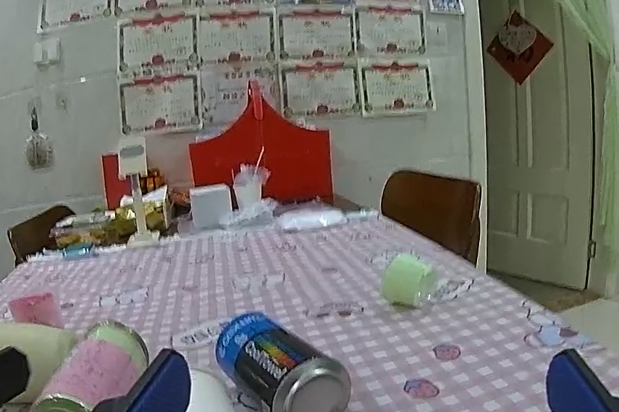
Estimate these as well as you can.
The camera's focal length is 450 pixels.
Q1. Not the pixel distance, the real one: how far is the small green cup located at (407, 281) from the pink cup located at (37, 308) (centimeters)?
A1. 42.0 centimeters.

Q2. Width of the small green cup located at (407, 281) please. Measure in centimeters.
A2. 6.3 centimeters.

Q3. What's the distance to the small green cup located at (407, 281) from the camera position (centimeters)?
A3. 50.0 centimeters.

